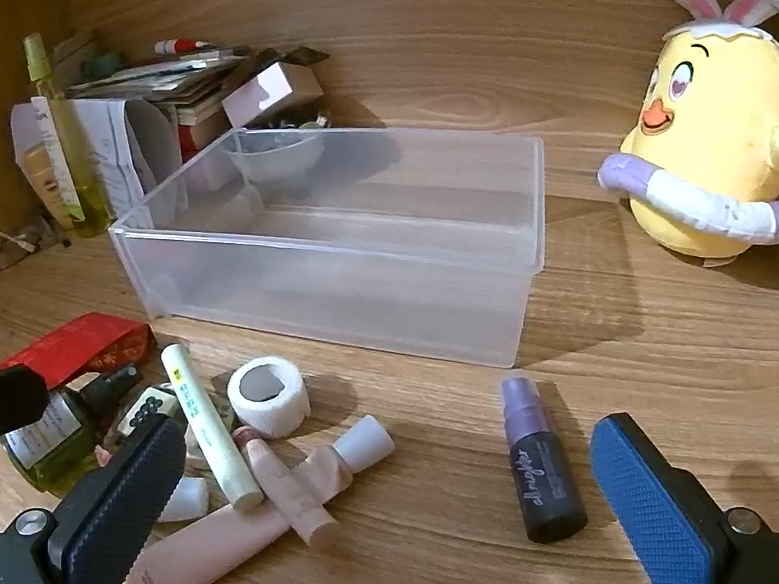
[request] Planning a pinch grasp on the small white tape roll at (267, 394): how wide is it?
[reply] about 0.042 m
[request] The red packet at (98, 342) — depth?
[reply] about 0.263 m
